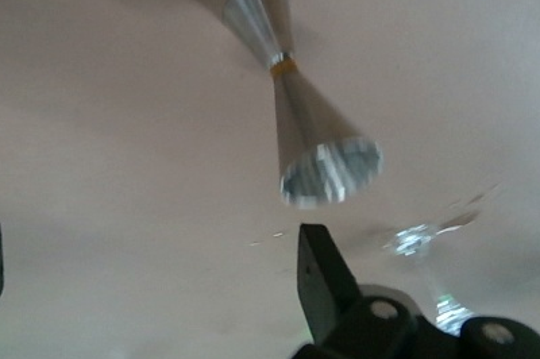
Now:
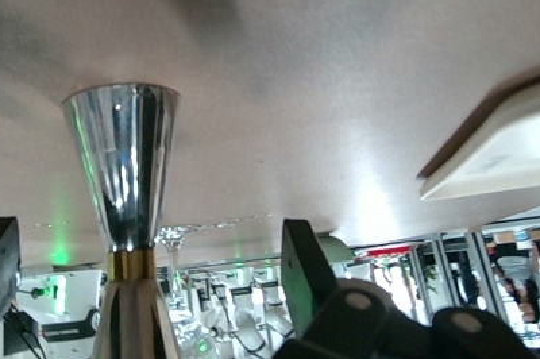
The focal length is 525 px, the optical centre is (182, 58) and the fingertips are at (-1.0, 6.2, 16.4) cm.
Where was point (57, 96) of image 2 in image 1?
[217, 11]
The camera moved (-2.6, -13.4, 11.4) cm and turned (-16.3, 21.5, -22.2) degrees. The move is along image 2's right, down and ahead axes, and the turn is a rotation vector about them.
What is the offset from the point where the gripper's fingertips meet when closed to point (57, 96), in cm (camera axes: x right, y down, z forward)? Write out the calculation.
Same point in image 1: (217, 11)
Lens distortion: small
Without the rotation = (217, 11) rotated by (16.3, -21.5, 22.2) degrees = (63, -173)
Parallax in y = -173 - 96 = -269 px
Pixels from centre = -173 - 58 = -231 px
Depth = (focal length × move down - pixels from centre × move ahead) / parallax = (525 × (-13.4) - (-231) × 11.4) / (-269) = (-7035 - (-2633.4)) / (-269) = -4401.6 / (-269) = 16.4 cm
Right of the camera = (x - centre x) × depth / focal length = (57 - 182) × 16.4 / 525 = -3.9 cm
Down from the camera = (y - centre y) × depth / focal length = (96 - 58) × 16.4 / 525 = 1.2 cm
Offset = (right, down, depth) - fingertips = (-3.9, 1.2, 16.4) - (-1.0, 6.2, 16.4) = (-2.9, -5.0, 0.0) cm
If I closed now, would that point be between the fingertips? no
